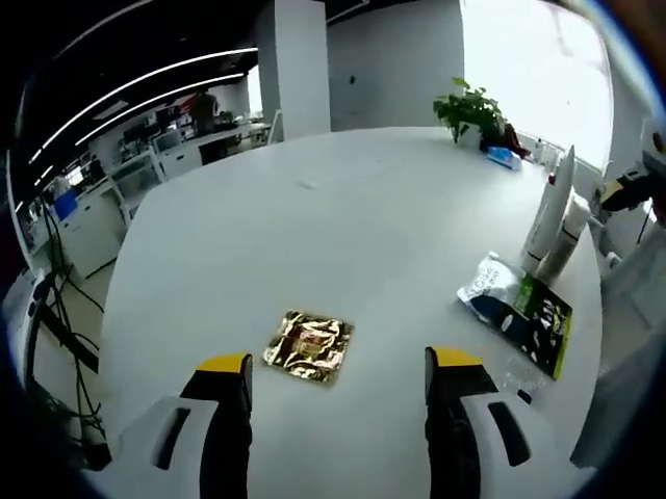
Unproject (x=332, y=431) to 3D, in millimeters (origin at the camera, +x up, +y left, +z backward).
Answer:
(-130, 3, -116)

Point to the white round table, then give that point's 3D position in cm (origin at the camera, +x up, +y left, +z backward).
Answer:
(343, 229), at (2.8, -0.9, -31.4)

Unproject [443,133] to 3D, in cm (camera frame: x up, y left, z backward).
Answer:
(74.2, -68.3, -115.4)

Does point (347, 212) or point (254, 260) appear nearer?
point (254, 260)

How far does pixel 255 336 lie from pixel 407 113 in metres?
2.947

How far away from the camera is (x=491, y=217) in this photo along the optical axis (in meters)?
0.328

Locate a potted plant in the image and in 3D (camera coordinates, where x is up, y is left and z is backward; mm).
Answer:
(474, 109), at (613, -600, -682)

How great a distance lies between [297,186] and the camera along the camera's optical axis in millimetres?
450

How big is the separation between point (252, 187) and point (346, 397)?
0.465m

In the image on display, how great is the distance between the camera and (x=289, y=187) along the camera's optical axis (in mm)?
448

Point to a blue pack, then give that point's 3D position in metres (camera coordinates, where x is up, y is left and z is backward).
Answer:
(507,157), at (0.358, -0.664, -0.614)

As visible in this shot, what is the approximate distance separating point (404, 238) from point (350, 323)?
0.150 m

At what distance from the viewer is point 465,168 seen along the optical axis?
55.6cm

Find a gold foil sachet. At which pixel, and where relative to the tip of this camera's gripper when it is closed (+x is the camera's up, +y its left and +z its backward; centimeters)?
(308, 346), offset (-3.3, 2.2, -5.0)

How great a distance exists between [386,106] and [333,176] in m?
2.718

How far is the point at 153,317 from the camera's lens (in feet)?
0.621

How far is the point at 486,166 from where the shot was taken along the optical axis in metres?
0.601

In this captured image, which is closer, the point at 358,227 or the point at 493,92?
the point at 358,227

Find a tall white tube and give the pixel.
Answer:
(548, 213)

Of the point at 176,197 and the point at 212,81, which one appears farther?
the point at 212,81

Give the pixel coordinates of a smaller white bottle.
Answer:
[570, 231]

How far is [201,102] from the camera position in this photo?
2605 millimetres

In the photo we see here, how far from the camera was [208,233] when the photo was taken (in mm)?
328
